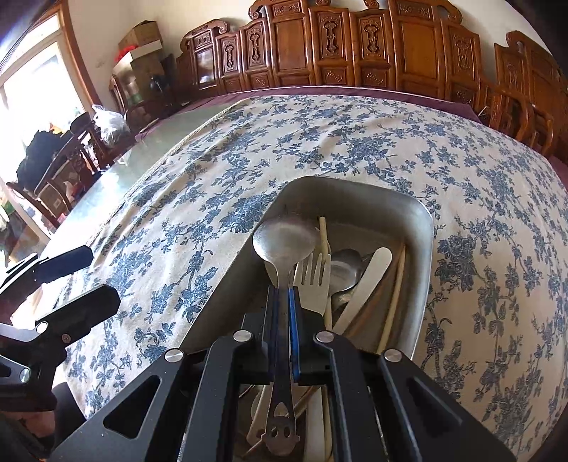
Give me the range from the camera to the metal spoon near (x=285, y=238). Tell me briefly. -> The metal spoon near (x=285, y=238) is at a depth of 150 millimetres.
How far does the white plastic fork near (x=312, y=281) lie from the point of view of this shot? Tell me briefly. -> The distance between the lens and the white plastic fork near (x=312, y=281) is 143 millimetres.
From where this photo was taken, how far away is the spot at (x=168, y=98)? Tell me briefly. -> The range from the camera to the spot at (x=168, y=98) is 1299 millimetres.
